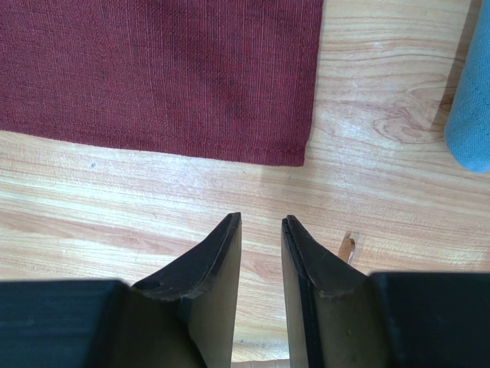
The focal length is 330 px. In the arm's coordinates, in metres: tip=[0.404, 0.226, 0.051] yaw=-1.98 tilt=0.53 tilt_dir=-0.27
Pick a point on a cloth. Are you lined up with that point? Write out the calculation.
Cloth: pixel (166, 75)
Spot straight below the gripper: (265, 193)
Error right in the image ≈ -0.047 m
Error up in the image ≈ 0.063 m
Image right, in the arm's axes = (cos(yaw), sin(yaw)) = (cos(-1.98), sin(-1.98)) = (-0.398, -0.917)
Image up, in the arm's axes = (-sin(yaw), cos(yaw)) = (0.917, -0.398)
Move = error right · image right + error up · image up = -0.047 · (-0.398, -0.917) + 0.063 · (0.917, -0.398) = (0.076, 0.018) m
Target = tip + move = (0.404, 0.226) + (0.076, 0.018) = (0.480, 0.244) m
Length of the move = √(0.076² + 0.018²) = 0.078 m
Lined up (within 0.02 m)? 0.078 ≥ 0.02, so no
